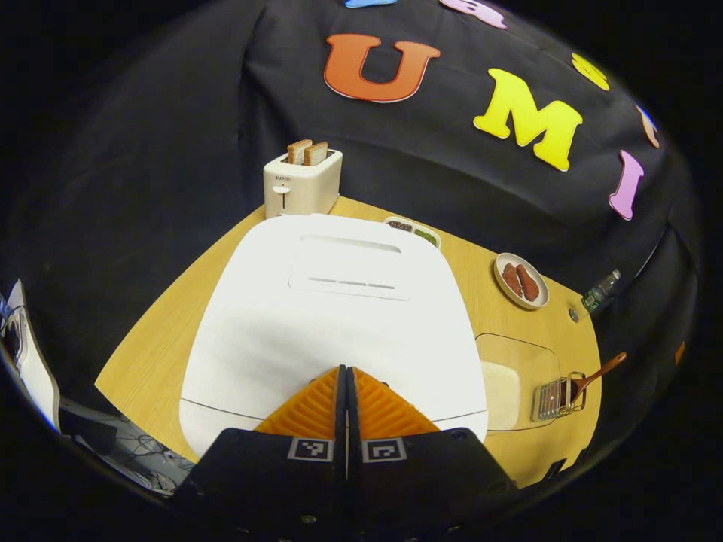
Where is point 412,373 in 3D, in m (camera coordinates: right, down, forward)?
(0.037, 0.083, 0.156)

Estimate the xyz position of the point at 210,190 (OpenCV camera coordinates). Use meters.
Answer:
(-0.474, -0.294, 0.611)

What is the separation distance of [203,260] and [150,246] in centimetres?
38.2

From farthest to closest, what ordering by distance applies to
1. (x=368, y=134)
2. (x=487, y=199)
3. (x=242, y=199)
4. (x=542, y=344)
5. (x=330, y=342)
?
(x=242, y=199) → (x=487, y=199) → (x=368, y=134) → (x=542, y=344) → (x=330, y=342)

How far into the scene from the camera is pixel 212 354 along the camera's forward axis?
13.7cm

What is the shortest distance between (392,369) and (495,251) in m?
0.729

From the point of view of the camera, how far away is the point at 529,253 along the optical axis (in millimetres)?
684

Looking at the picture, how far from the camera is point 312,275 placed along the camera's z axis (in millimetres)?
208

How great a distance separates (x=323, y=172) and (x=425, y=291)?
1.147ft

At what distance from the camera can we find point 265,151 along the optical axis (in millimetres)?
634

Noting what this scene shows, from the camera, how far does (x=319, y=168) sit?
42.4 centimetres

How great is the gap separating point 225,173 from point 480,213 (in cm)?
80.9

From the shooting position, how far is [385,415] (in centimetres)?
9.3

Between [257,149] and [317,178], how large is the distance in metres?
0.403

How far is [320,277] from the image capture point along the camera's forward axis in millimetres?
208

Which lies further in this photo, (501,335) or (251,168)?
(251,168)

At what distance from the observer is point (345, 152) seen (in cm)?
60.5

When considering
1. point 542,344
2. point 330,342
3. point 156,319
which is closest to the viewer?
point 330,342

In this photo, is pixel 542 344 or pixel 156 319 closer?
pixel 156 319

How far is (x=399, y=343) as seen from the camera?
0.174m

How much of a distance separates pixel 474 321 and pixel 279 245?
37.7 centimetres

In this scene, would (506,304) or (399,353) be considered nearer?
(399,353)

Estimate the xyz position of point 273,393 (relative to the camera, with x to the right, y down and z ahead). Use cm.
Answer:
(-5.6, 9.0, 12.9)
